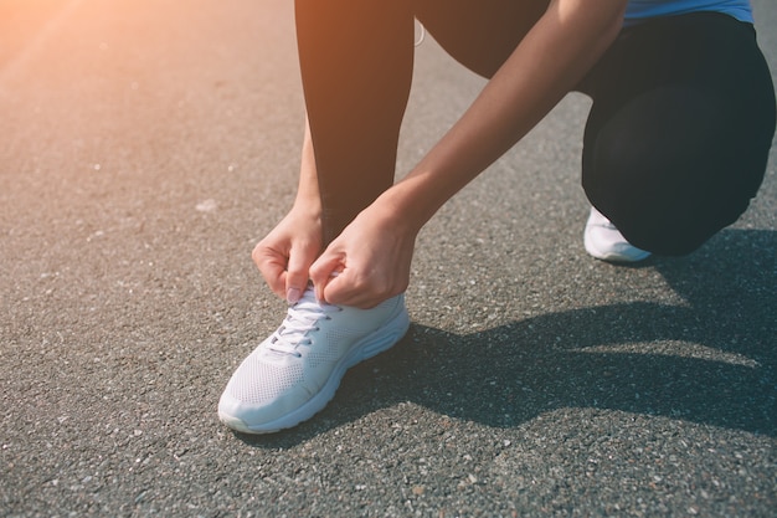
Measured side to side, is the second white sneaker located at (305, 363) larger than 40 mm?
Yep.
How far is the sneaker sole located at (333, 380) from the second white sneaker located at (305, 363) (mm)?
38
